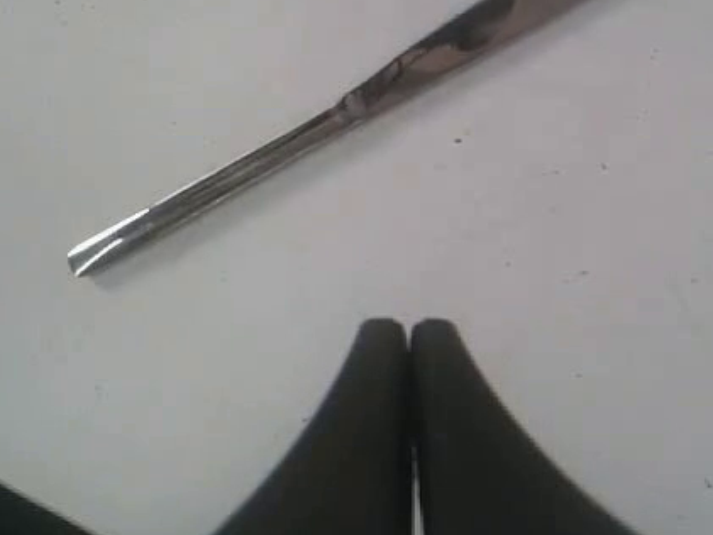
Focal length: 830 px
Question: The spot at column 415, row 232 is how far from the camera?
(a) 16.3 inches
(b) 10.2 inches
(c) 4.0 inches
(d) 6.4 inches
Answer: (b)

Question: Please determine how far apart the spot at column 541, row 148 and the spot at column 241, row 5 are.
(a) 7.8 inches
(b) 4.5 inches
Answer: (b)

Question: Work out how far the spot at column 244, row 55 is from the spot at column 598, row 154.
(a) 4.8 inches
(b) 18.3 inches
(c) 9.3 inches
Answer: (a)

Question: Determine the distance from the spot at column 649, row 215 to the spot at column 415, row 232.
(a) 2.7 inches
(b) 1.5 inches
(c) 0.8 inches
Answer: (a)

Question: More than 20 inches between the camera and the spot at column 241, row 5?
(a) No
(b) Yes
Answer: (a)

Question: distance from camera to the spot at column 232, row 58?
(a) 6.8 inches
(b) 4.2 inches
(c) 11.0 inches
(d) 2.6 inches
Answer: (c)

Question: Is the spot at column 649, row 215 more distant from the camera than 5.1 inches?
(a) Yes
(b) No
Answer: (a)

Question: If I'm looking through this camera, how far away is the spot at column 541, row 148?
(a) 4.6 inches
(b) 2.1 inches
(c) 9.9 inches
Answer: (c)

